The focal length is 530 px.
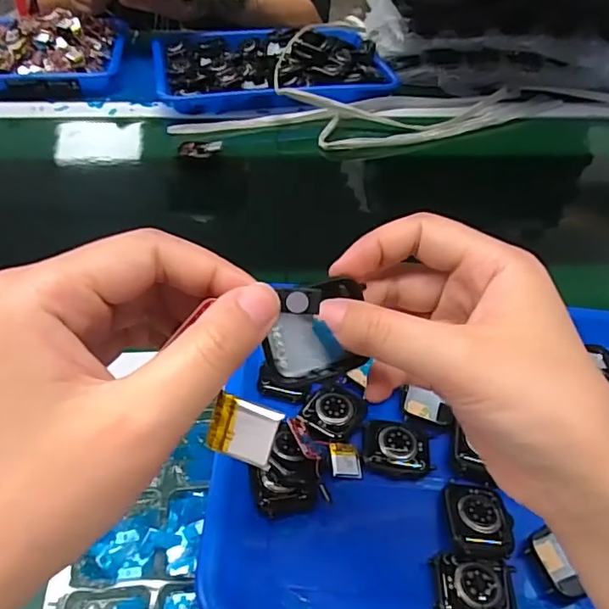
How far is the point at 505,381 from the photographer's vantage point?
17.1cm

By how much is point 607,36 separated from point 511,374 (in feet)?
2.377

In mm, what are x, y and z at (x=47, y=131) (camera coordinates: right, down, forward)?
(-840, -563, 1744)

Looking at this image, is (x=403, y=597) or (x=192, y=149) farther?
(x=192, y=149)

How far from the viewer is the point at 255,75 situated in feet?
2.356

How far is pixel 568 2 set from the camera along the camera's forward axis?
2.213 ft

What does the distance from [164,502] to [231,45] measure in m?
0.714

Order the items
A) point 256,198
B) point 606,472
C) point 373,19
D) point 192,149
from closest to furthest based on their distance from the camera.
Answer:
point 606,472
point 192,149
point 373,19
point 256,198

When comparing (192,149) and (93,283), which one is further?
(192,149)

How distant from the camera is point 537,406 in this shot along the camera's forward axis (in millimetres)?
168

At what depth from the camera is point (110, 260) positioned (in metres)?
0.147

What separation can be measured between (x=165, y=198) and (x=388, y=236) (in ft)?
3.209

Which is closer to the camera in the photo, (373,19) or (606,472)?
(606,472)

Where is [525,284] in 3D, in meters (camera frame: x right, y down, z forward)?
(0.080, -0.007, 0.193)

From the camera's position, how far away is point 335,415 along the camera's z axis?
34.6 cm

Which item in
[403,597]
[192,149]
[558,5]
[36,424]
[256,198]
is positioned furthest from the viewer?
[256,198]

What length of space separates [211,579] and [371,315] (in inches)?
6.38

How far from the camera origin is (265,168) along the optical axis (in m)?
1.139

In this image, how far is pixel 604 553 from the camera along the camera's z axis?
18.7 centimetres

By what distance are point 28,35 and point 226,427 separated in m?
0.823

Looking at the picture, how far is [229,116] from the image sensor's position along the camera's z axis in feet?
2.327

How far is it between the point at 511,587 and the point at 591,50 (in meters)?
0.698

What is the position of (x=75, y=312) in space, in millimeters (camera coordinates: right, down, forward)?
(-60, 2, 141)
